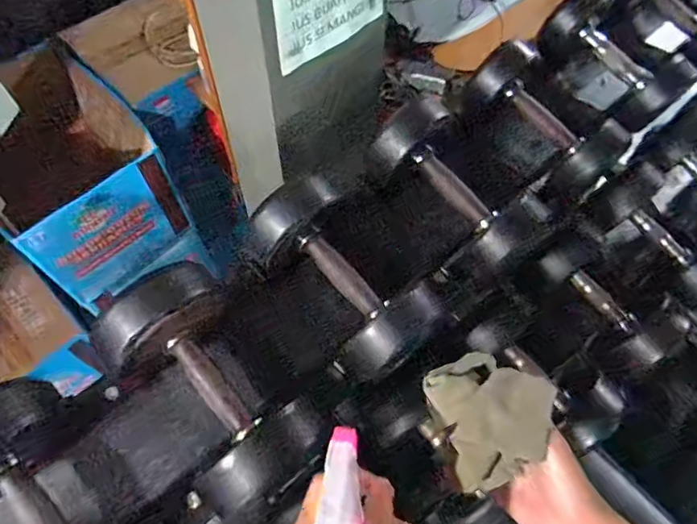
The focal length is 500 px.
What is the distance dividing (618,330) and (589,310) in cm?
6.2

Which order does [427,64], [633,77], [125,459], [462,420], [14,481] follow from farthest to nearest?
[427,64]
[633,77]
[125,459]
[14,481]
[462,420]

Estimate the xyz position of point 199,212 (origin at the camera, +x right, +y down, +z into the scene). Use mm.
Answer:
(-335, -111, 1132)

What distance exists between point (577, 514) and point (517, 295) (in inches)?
22.87

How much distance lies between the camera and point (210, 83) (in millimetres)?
904

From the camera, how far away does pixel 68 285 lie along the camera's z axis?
0.975 m

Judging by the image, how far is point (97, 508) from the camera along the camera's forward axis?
0.563 m

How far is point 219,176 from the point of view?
3.694 ft

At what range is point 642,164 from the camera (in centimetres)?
102.4

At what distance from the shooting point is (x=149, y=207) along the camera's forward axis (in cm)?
99.4

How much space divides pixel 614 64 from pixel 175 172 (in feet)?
2.869

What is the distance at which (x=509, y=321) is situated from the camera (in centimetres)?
91.7

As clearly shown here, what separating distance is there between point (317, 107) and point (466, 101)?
0.260 meters

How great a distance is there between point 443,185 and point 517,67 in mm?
241

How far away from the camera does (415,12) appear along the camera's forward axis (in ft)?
3.720

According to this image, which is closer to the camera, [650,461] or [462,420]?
[462,420]

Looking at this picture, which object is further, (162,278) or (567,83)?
(567,83)

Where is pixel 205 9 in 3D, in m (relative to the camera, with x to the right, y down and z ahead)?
(-0.216, -0.382, 0.762)

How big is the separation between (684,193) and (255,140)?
3.374 ft

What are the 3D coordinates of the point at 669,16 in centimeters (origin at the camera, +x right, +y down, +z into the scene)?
(61.8, -47.2, 97.1)

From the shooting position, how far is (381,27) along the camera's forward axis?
0.854m

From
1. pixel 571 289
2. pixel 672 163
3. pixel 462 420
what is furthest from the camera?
pixel 672 163

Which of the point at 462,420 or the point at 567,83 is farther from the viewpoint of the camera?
the point at 567,83
